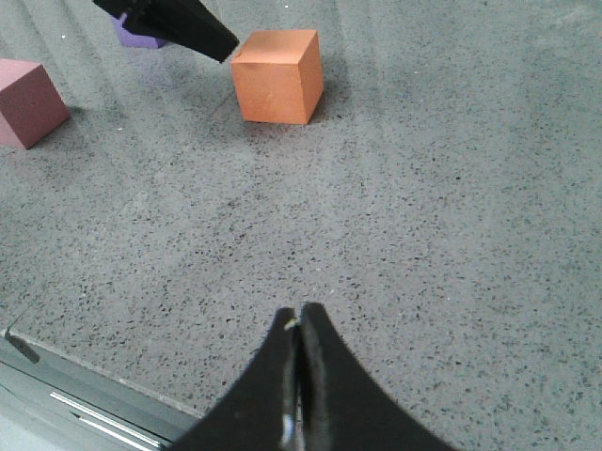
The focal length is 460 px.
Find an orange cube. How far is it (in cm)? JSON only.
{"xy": [277, 66], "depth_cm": 37.9}
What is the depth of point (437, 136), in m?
0.38
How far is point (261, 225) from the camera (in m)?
0.33
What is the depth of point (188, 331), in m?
0.28
